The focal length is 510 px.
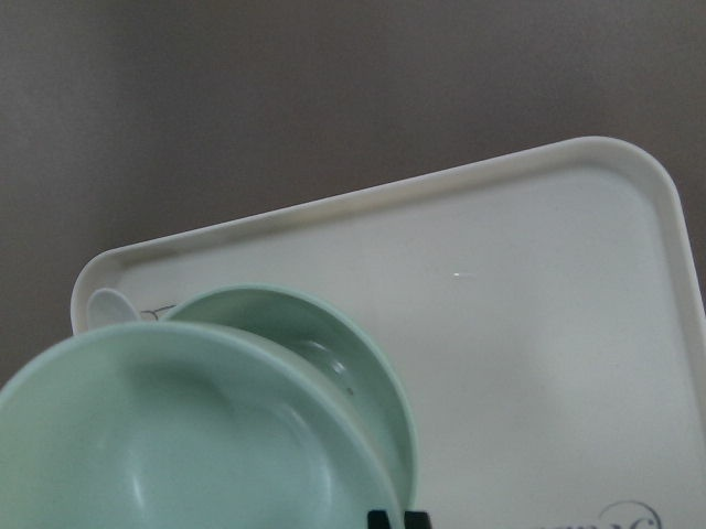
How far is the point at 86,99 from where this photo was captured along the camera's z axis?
29.8 centimetres

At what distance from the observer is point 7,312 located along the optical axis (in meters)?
0.314

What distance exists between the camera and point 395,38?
0.816ft

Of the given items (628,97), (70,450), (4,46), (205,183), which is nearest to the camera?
(70,450)

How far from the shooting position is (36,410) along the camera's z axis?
19.0 centimetres

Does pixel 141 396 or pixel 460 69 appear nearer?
pixel 141 396

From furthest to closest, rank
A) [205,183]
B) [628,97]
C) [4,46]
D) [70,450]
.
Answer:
[4,46] → [205,183] → [628,97] → [70,450]

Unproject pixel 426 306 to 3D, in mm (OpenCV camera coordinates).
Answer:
(34, 21, 243)

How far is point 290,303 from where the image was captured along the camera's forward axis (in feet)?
0.846

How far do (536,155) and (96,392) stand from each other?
0.206 metres

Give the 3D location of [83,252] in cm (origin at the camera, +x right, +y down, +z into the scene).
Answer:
(-15.9, -0.6, 29.9)

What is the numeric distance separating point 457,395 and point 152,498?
0.137 meters

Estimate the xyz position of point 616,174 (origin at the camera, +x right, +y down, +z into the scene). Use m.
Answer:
(0.113, -0.038, 0.219)

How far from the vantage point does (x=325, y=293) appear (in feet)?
0.842

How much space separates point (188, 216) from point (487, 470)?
0.200 metres

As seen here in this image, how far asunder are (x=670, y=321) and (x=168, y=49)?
28.5 centimetres

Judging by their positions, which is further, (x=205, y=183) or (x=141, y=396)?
(x=205, y=183)

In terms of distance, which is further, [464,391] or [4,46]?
[4,46]

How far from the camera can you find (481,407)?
0.774ft

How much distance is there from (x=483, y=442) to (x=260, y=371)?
11.0 centimetres

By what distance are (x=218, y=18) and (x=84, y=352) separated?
0.188 m

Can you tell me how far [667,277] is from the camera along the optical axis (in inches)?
8.45

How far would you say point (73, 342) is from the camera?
7.41 inches
